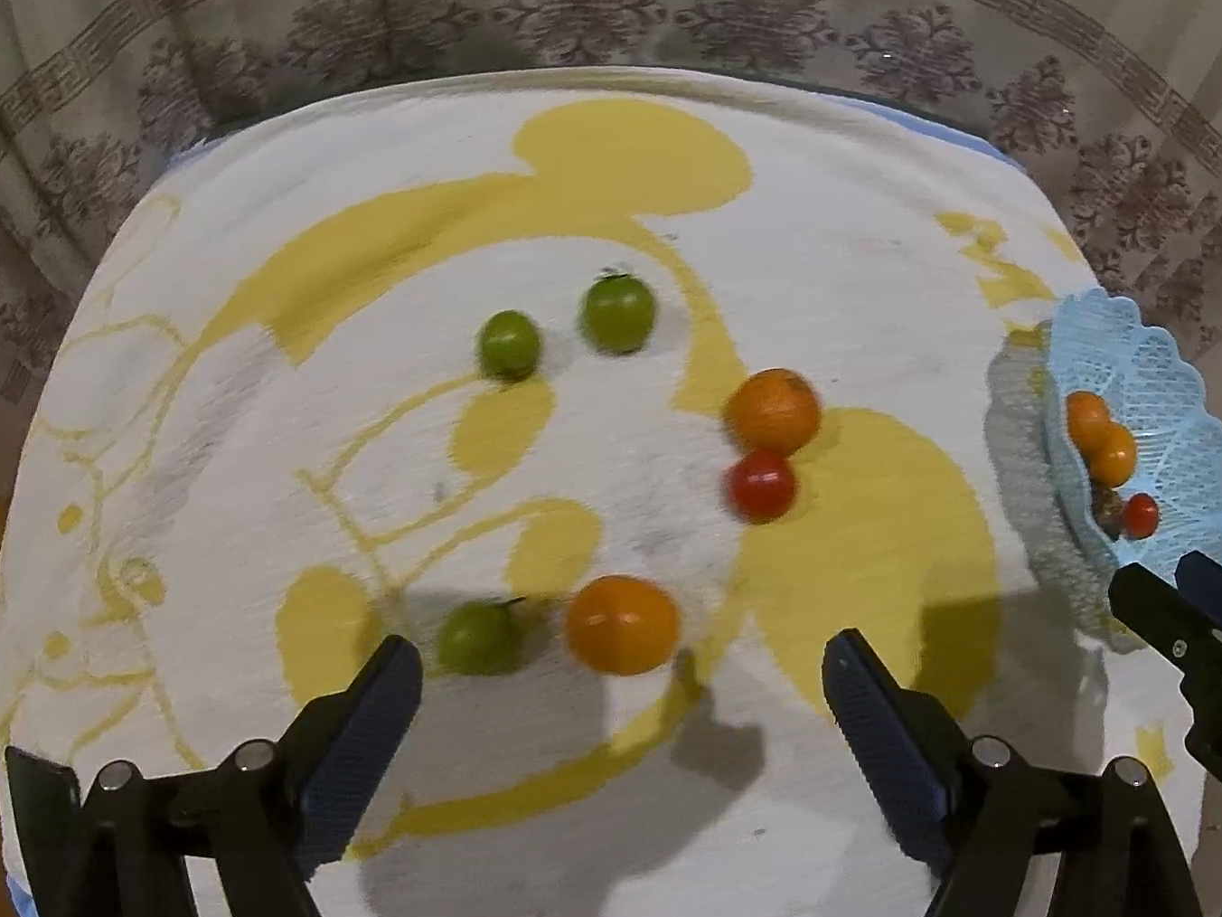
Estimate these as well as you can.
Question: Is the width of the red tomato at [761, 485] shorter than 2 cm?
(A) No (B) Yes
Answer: A

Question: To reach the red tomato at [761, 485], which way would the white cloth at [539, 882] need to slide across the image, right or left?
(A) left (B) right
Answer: B

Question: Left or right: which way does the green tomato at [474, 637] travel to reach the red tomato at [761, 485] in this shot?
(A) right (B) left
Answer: A

